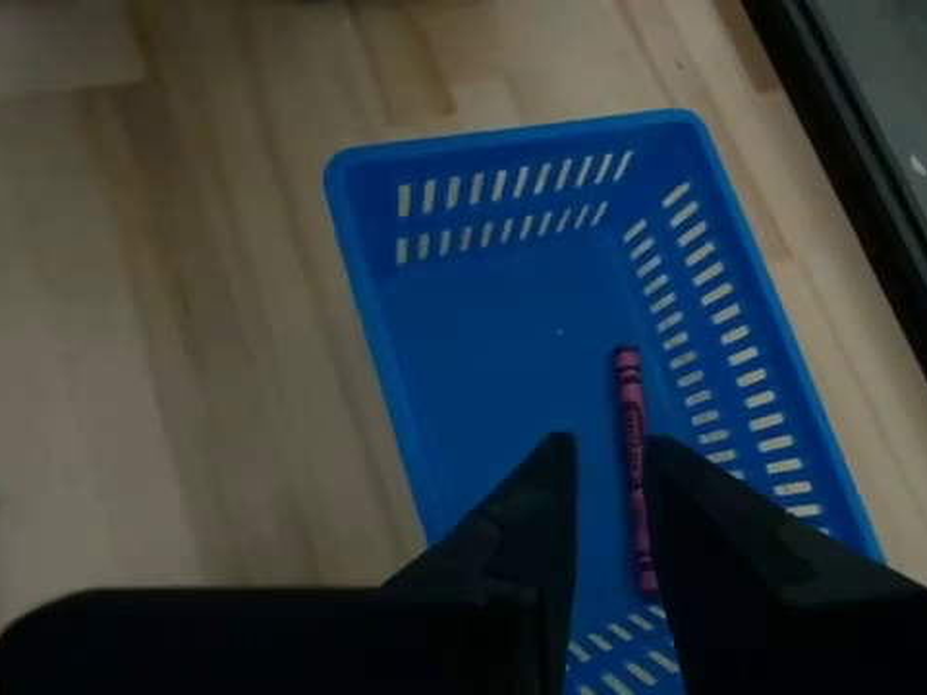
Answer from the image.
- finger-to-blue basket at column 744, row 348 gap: 9.5 centimeters.
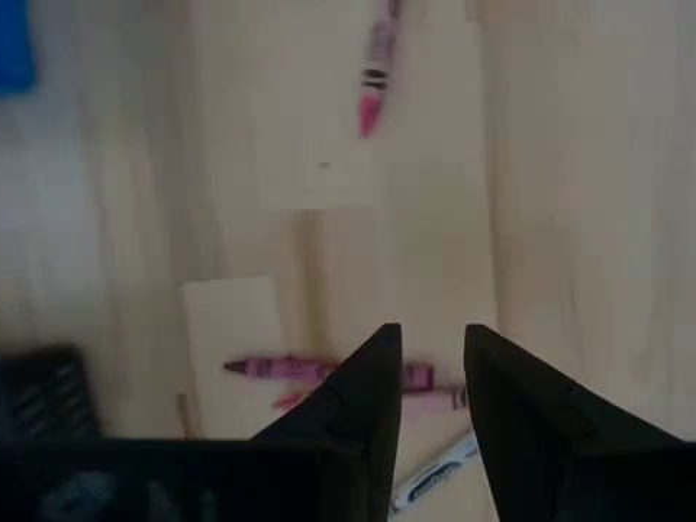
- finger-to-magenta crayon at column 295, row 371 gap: 11.1 centimeters.
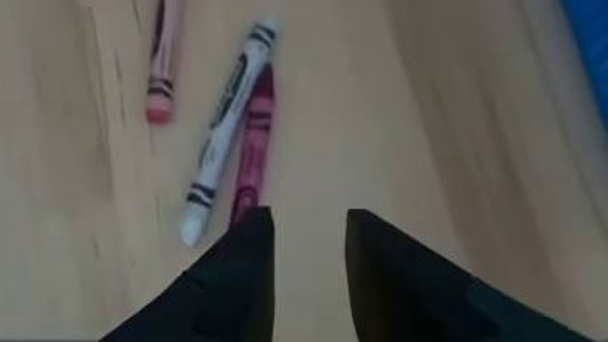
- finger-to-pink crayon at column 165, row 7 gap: 11.8 centimeters.
